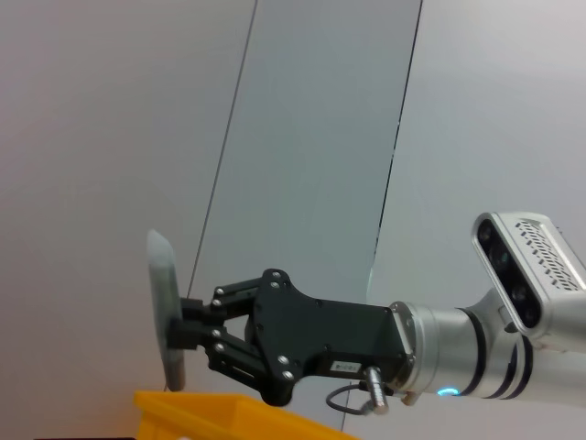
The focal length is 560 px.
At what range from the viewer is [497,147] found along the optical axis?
85.9cm

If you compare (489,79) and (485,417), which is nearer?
(485,417)

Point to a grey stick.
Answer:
[164, 316]

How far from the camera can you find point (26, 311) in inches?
17.43

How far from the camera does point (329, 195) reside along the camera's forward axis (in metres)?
0.797

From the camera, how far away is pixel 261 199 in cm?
67.2

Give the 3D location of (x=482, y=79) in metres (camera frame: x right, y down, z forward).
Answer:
(0.311, -0.228, 0.895)

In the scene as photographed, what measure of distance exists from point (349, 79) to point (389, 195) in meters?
0.213

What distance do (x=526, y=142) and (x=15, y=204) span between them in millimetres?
706

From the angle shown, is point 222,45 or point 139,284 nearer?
point 139,284

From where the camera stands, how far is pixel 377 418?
860 mm

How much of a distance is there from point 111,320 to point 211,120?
0.229 m

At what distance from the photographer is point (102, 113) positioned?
48.7cm

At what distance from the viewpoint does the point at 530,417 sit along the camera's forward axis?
0.759 meters

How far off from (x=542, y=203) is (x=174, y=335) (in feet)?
2.123

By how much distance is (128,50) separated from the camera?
0.505 metres

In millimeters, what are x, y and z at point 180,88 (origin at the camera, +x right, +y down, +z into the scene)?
(-105, -134, 558)

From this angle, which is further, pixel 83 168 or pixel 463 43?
pixel 463 43
